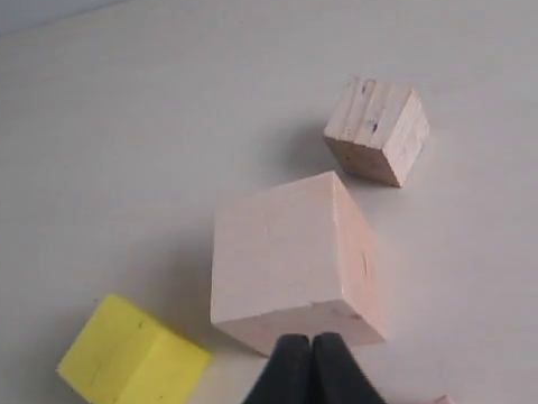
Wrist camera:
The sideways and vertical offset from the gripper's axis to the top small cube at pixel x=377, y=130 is 49mm to the right and 3mm up.
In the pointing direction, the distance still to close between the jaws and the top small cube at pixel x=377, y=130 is 257mm.
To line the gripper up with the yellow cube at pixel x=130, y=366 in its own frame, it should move 108mm to the left and 132mm down.
